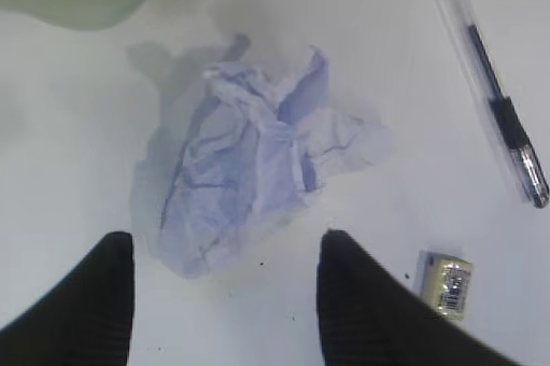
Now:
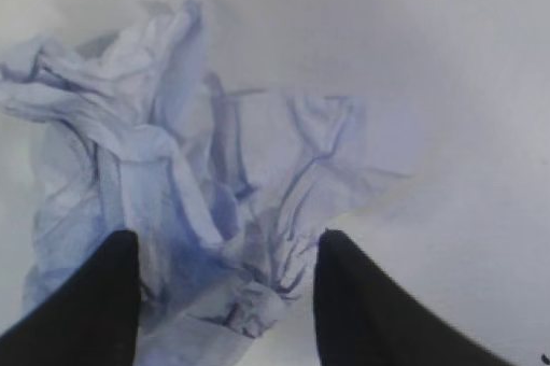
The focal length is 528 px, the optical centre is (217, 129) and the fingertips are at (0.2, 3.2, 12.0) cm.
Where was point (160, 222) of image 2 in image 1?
[275, 172]
